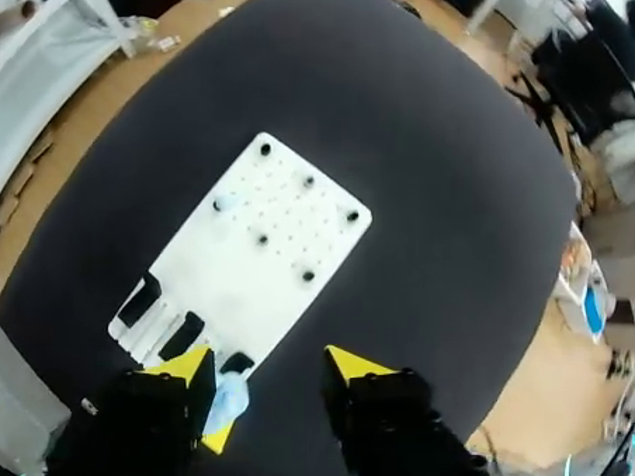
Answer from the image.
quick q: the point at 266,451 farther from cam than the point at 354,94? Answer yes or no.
no

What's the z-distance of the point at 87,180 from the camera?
29.0 centimetres

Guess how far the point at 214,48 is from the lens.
33.9 centimetres

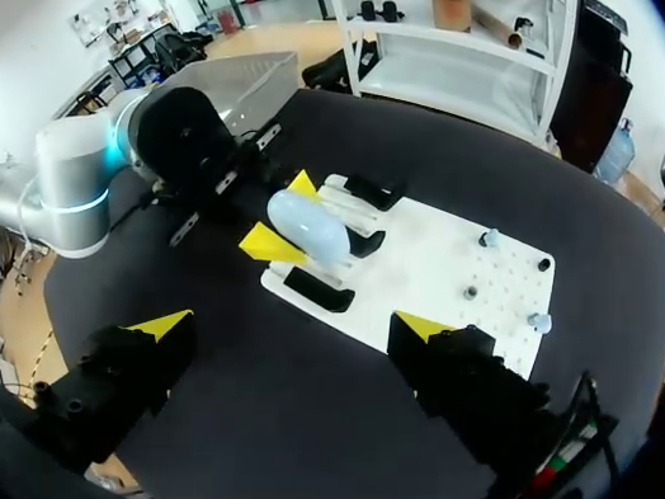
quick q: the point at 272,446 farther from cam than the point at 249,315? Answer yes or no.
no

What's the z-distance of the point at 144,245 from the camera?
32.7 centimetres

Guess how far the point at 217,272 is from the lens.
29.2 centimetres

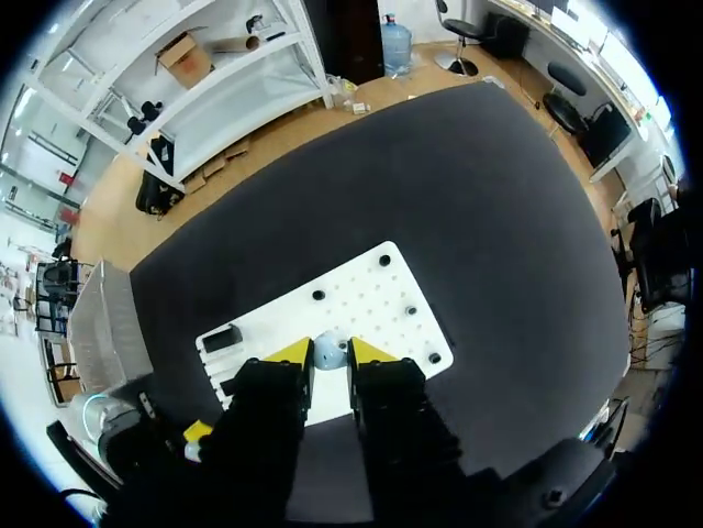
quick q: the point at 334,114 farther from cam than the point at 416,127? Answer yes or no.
yes

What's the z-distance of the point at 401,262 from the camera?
24.8 centimetres

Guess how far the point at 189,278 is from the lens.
29.9 centimetres

